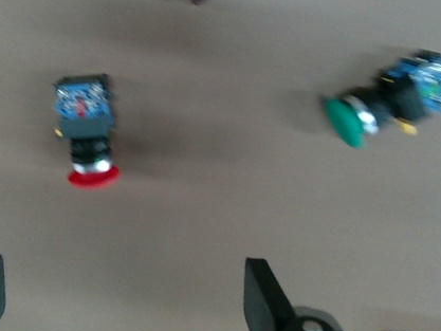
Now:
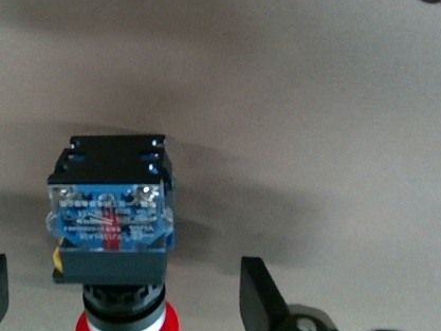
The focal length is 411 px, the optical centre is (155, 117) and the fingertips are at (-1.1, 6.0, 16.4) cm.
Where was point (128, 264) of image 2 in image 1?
[88, 125]
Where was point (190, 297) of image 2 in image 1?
[133, 164]
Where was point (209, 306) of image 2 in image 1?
[144, 168]
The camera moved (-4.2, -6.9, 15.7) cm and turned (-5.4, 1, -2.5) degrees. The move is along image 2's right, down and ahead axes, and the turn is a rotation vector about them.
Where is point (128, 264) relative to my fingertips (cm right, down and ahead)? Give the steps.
In image 1: (88, 125)
Lens distortion: small
With the camera's turn undone = (88, 125) rotated by (5.4, -1, 2.5) degrees = (81, 83)
Parallax in y = 83 - 264 = -181 px
Pixels from centre = 83 - 117 = -34 px
Depth = (focal length × move down - pixels from centre × move ahead) / parallax = (411 × (-6.9) - (-34) × 15.7) / (-181) = (-2835.9 - (-533.8)) / (-181) = -2302.1 / (-181) = 12.7 cm
Right of the camera = (x - centre x) × depth / focal length = (128 - 155) × 12.7 / 411 = -0.8 cm
Down from the camera = (y - centre y) × depth / focal length = (264 - 117) × 12.7 / 411 = 4.5 cm
From the fingertips = (right, down, depth) - fingertips = (-0.8, 4.5, 12.7) - (-1.1, 6.0, 16.4) = (0.3, -1.5, -3.7) cm
Between the fingers? maybe
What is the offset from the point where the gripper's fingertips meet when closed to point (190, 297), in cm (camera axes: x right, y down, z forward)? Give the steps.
In image 1: (133, 164)
Lens distortion: small
With the camera's turn undone = (133, 164) rotated by (5.4, -1, 2.5) degrees = (125, 124)
Parallax in y = 124 - 297 = -173 px
Pixels from centre = 124 - 117 = 7 px
Depth = (focal length × move down - pixels from centre × move ahead) / parallax = (411 × (-6.9) - 7 × 15.7) / (-173) = (-2835.9 - 109.9) / (-173) = -2945.8 / (-173) = 17.0 cm
Right of the camera = (x - centre x) × depth / focal length = (190 - 155) × 17.0 / 411 = 1.4 cm
Down from the camera = (y - centre y) × depth / focal length = (297 - 117) × 17.0 / 411 = 7.4 cm
From the fingertips = (right, down, depth) - fingertips = (1.4, 7.4, 17.0) - (-1.1, 6.0, 16.4) = (2.5, 1.4, 0.6) cm
Between the fingers? maybe
